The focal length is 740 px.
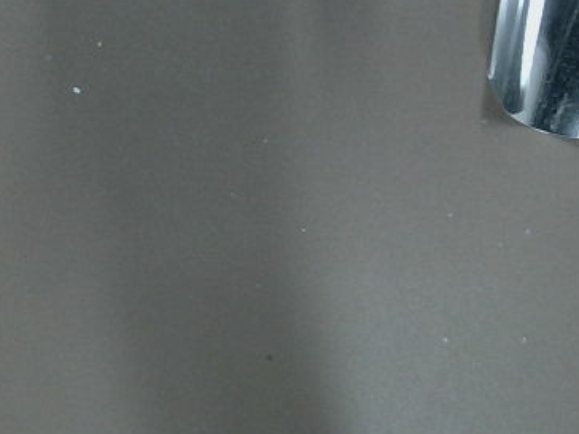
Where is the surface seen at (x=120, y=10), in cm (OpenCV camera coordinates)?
(-7.5, -9.2, 33.4)

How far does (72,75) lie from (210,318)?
126 mm

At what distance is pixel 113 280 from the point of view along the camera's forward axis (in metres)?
0.35

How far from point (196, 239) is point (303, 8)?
0.11 meters

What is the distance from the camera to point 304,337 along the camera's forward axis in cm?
34.2

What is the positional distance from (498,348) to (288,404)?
10.1cm

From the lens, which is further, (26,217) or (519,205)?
(26,217)

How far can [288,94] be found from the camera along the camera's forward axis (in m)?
0.33

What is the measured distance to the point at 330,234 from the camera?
1.099ft

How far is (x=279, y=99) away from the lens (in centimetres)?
33.0

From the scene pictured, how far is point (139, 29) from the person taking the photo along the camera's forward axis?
33.4 centimetres

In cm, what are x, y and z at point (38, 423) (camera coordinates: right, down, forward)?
(-11.6, 9.6, 36.2)

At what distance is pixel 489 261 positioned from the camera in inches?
12.89

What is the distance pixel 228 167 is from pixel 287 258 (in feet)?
0.16

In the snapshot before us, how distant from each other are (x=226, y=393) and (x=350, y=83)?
6.07 inches

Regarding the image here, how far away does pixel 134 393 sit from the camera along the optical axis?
0.35 metres

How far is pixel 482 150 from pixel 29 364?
0.23 m

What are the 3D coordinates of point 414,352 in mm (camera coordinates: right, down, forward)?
(58, 62, 337)

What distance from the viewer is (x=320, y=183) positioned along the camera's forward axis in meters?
0.33

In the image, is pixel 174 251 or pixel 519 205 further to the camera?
pixel 174 251

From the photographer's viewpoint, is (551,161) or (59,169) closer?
(551,161)
